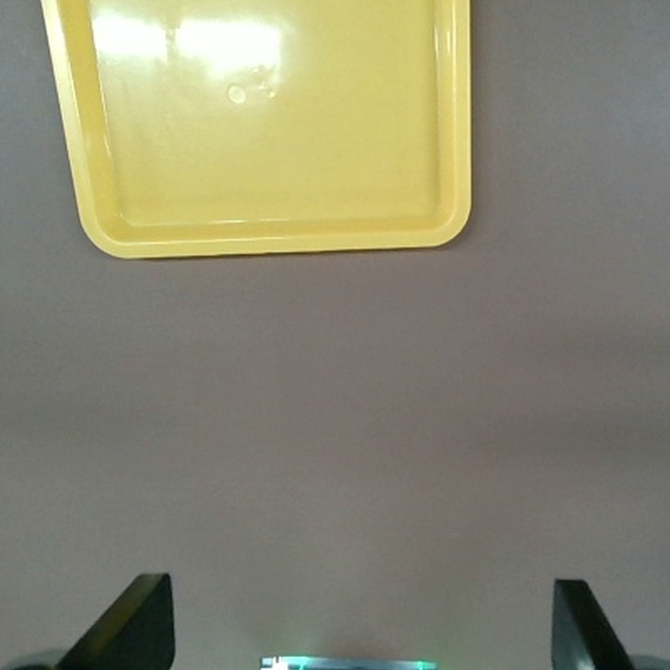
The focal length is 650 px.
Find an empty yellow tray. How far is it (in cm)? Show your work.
Location: (266, 102)
Endpoints: (60, 105), (470, 105)
Span in pixels = 470 - 60 = 410 px
Physical span ≈ 33.6 cm
Distance = focal length × physical span / span in pixels = 650 × 33.6 / 410 = 53.3 cm
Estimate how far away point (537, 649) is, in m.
0.728
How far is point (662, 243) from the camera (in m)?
0.595
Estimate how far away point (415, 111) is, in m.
0.556
